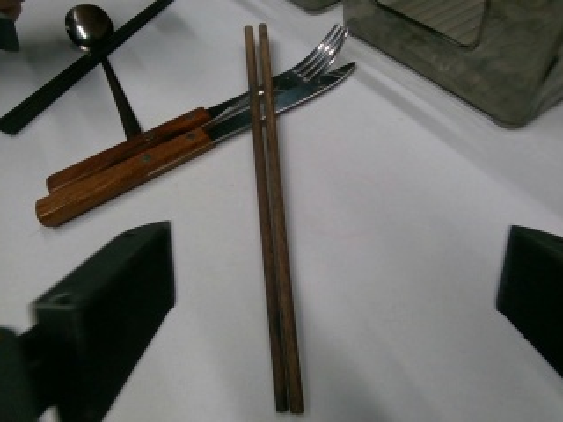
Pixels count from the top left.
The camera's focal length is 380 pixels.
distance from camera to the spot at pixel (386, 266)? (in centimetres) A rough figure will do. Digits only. 16
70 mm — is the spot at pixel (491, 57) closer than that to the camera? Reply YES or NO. NO.
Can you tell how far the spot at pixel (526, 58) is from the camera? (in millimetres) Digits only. 169
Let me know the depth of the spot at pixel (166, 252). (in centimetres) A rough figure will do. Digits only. 9
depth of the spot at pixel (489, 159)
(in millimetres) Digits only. 188
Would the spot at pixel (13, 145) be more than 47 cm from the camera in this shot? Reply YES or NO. NO.
